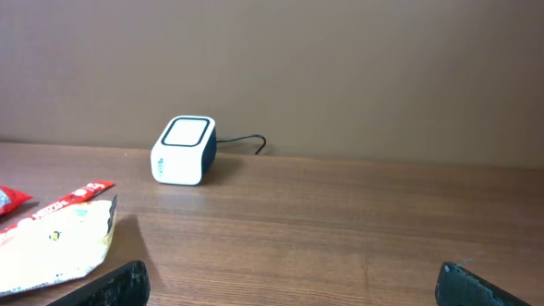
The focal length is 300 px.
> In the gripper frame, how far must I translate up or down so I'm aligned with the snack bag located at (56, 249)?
137 millimeters down
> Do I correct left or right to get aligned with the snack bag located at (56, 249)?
left
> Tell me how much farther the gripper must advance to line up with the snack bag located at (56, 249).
172 millimeters
